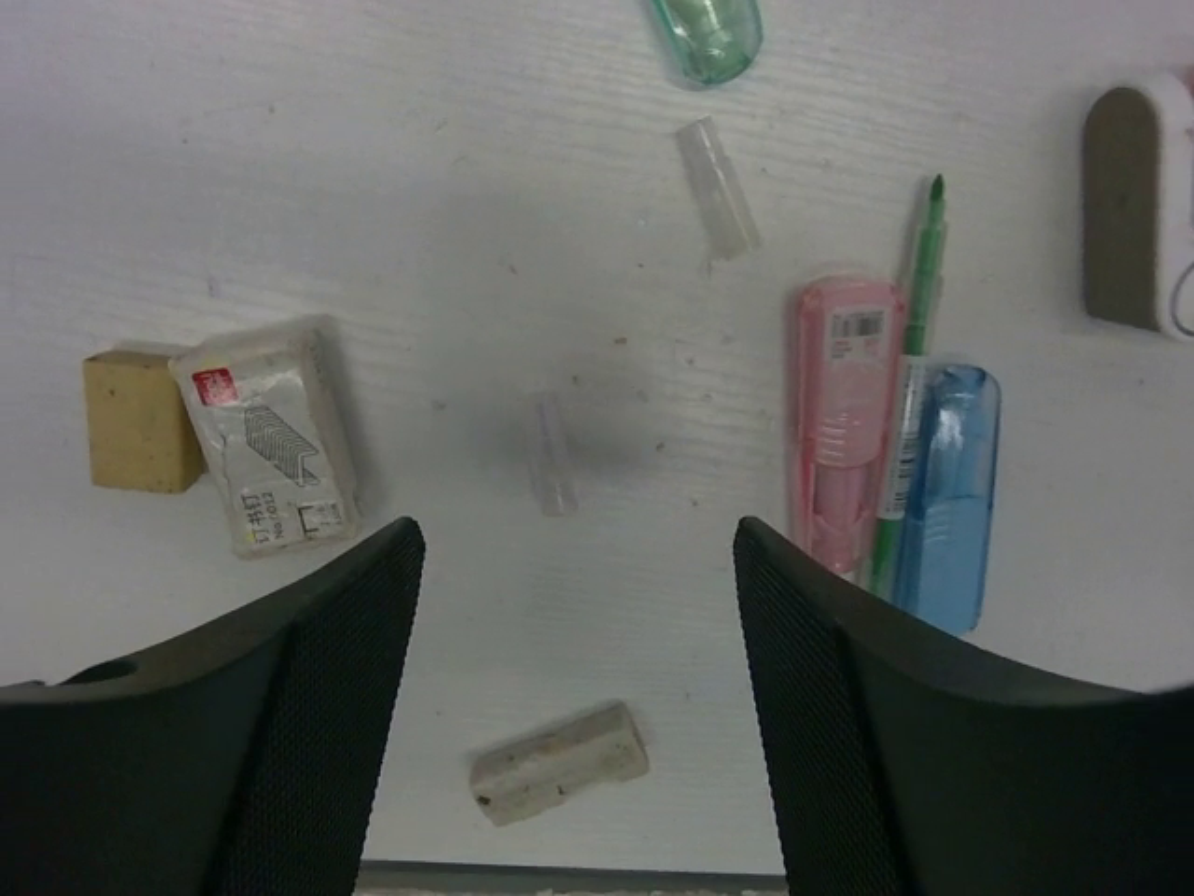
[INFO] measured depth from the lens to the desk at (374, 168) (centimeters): 17.0
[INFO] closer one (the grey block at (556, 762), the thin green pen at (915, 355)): thin green pen
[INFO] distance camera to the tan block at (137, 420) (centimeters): 17.2
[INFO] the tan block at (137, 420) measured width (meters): 0.024
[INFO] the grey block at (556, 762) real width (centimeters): 2.2
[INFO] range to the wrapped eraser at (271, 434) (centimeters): 17.4
